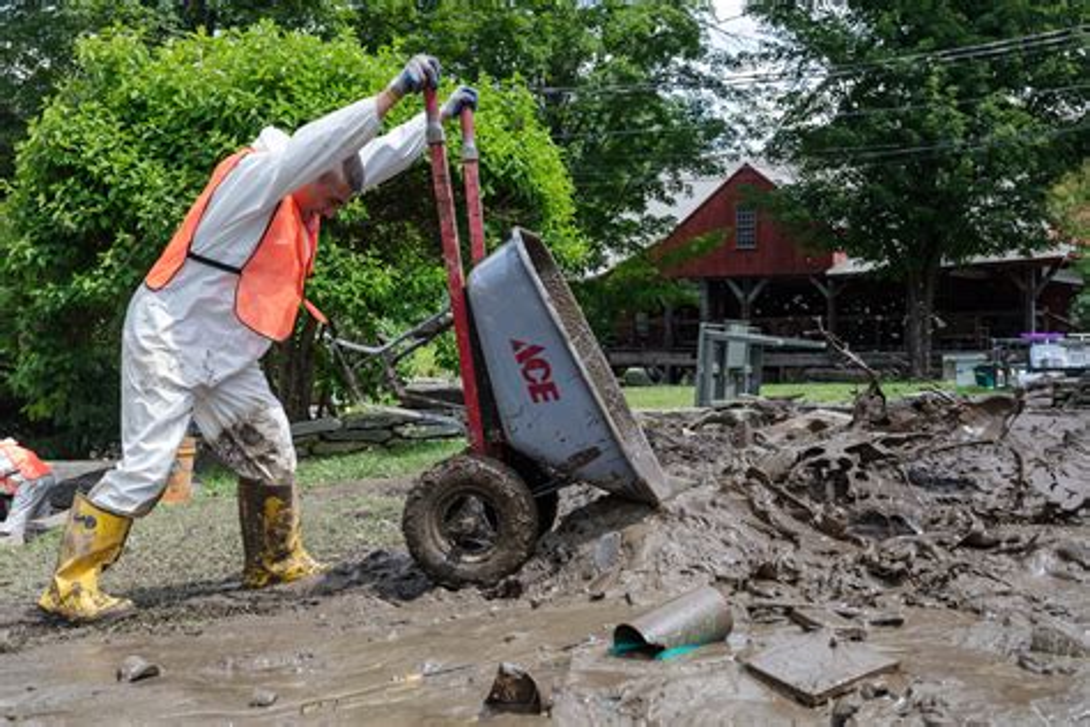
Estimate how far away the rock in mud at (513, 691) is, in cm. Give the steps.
Edges: (484, 700), (542, 700)
True size ≈ 14.8 cm
Apparent size = 542 - 484 = 58 px
Focal length ≈ 1110 px
Depth = focal length · true size / apparent size = 1110 · 14.8 / 58 = 283.2 cm
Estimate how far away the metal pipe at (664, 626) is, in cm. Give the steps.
Edges: (610, 644), (732, 611)
True size ≈ 36.1 cm
Apparent size = √((732 - 610)² + (644 - 611)²) = 126 px
Depth = focal length · true size / apparent size = 1110 · 36.1 / 126 = 318.0 cm
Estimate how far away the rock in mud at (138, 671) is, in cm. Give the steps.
Edges: (116, 677), (159, 666)
True size ≈ 13.7 cm
Apparent size = √((159 - 116)² + (677 - 666)²) = 44 px
Depth = focal length · true size / apparent size = 1110 · 13.7 / 44 = 345.6 cm
